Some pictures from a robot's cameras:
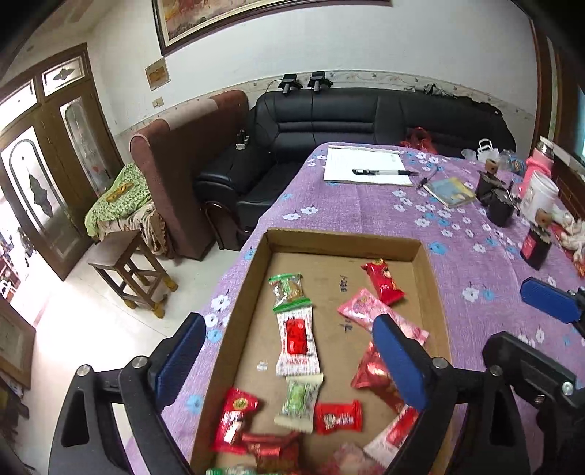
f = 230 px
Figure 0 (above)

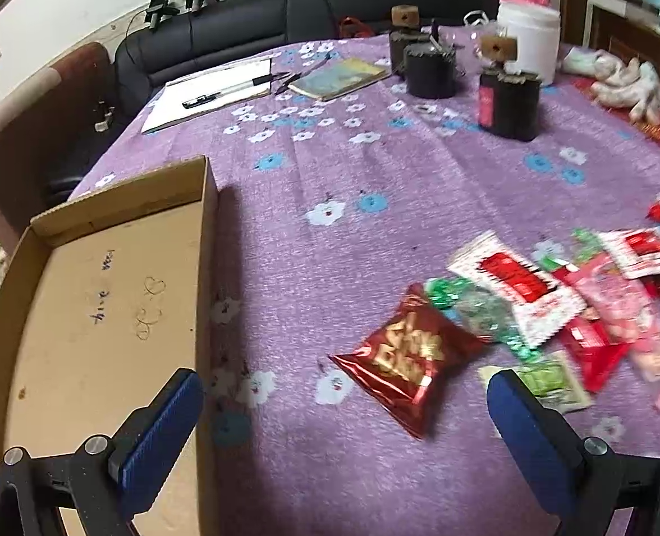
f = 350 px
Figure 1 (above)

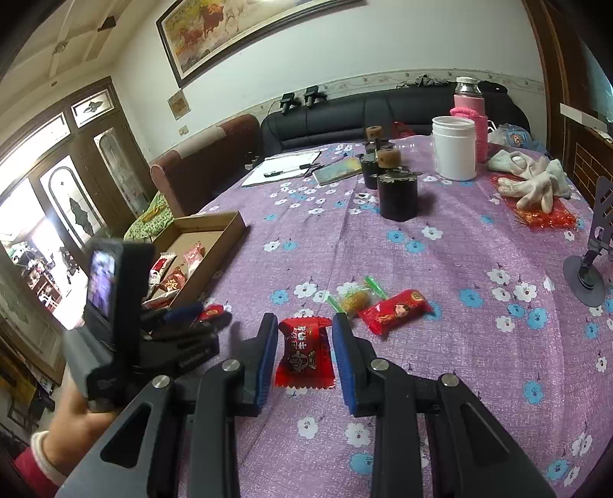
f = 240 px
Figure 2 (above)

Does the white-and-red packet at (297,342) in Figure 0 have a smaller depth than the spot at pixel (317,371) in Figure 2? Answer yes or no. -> No
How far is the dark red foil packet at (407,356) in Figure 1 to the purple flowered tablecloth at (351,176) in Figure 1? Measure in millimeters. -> 156
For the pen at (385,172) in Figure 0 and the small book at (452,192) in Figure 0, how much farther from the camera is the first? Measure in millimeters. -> 74
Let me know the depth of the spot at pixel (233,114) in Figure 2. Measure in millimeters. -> 1795
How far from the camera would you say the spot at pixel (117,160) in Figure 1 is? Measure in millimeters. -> 358
